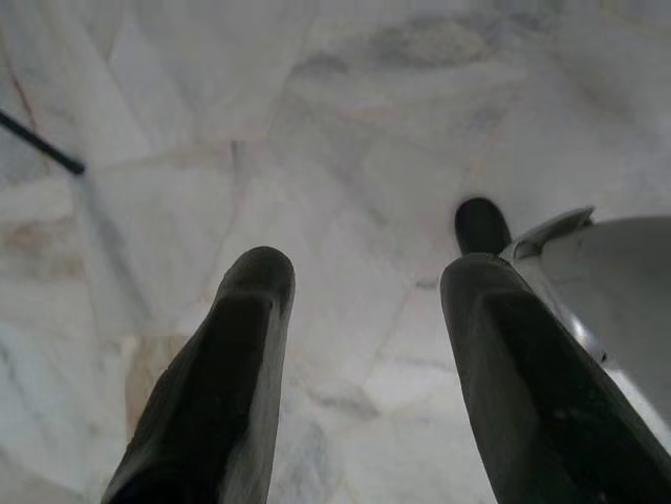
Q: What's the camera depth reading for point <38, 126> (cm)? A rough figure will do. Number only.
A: 84
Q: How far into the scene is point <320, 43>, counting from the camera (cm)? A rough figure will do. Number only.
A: 66
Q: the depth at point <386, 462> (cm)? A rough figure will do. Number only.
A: 69
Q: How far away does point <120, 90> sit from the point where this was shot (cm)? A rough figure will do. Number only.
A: 78
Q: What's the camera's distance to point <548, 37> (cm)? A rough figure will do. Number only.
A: 58
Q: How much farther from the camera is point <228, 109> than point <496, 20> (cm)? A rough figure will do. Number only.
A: 11
